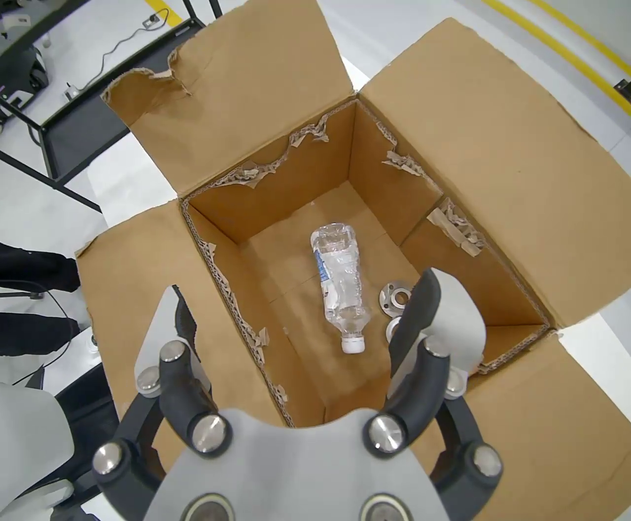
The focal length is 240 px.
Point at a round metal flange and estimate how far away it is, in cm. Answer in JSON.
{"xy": [395, 293], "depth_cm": 35.8}
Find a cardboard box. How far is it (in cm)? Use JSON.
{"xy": [454, 165], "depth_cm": 23.0}
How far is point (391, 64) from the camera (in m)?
0.26
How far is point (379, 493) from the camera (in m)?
0.05
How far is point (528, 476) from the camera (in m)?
0.16
